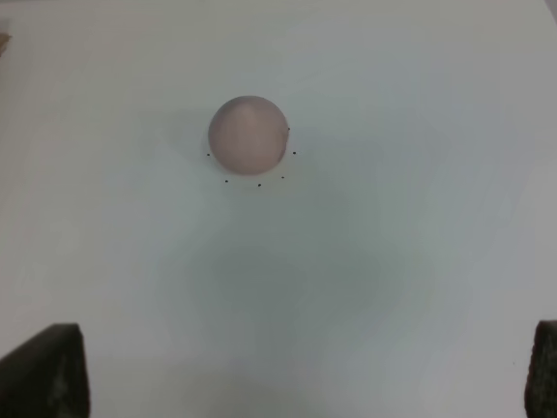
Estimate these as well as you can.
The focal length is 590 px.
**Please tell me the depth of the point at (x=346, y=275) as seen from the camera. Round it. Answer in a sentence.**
From the viewpoint of this photo, the point at (x=346, y=275) is 43 cm away.

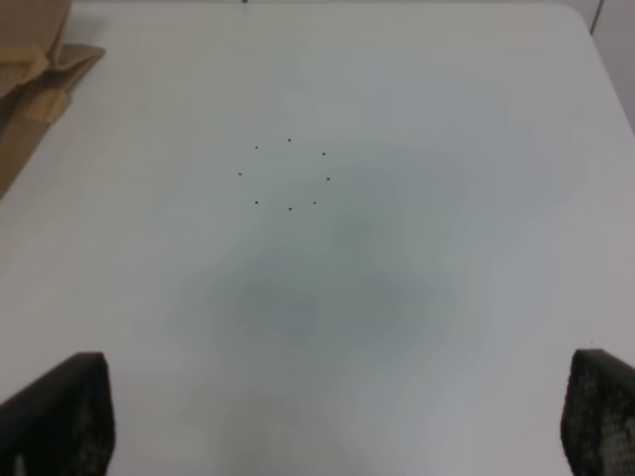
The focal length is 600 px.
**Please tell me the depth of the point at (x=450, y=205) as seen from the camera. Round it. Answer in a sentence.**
From the viewpoint of this photo, the point at (x=450, y=205) is 50 cm away.

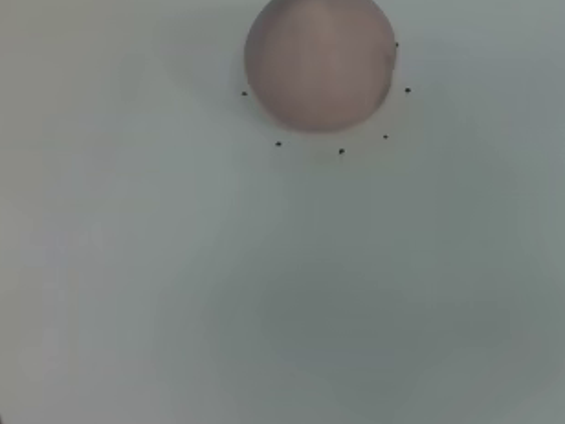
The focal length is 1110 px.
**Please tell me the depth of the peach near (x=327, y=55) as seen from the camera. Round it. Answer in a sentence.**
From the viewpoint of this photo, the peach near (x=327, y=55) is 48 cm away.

